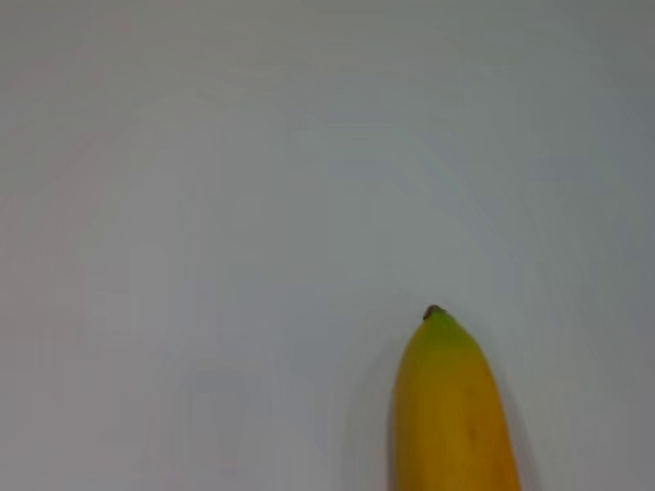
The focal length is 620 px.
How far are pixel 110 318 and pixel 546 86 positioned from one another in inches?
11.19

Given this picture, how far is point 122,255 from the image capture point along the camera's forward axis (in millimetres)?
290

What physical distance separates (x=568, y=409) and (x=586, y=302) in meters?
0.055

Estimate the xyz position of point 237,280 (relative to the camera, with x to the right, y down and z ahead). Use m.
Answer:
(-0.037, 0.015, 0.282)

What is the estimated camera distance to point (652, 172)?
331mm

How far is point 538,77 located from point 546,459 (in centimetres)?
24.8

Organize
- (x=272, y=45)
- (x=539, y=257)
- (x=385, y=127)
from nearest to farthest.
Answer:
(x=539, y=257), (x=385, y=127), (x=272, y=45)

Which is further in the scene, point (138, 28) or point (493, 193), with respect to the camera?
point (138, 28)

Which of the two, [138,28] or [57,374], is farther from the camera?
[138,28]

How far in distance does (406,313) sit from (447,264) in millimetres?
35

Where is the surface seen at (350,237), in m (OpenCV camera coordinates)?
(0.014, -0.005, 0.299)

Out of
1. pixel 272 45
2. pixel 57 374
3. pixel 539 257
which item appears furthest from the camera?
pixel 272 45

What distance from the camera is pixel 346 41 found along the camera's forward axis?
1.347ft

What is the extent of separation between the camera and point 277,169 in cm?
33.0

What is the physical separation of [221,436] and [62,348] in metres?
0.078

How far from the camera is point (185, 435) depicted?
0.234 meters

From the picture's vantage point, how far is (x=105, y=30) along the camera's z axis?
1.355 ft

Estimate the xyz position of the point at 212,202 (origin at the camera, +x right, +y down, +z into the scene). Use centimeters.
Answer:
(-5.4, -2.3, 31.3)

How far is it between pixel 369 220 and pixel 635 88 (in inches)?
7.84

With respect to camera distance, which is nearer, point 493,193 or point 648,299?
point 648,299

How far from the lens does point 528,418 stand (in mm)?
241

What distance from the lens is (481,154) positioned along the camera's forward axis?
0.339 metres

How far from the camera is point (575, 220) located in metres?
0.309
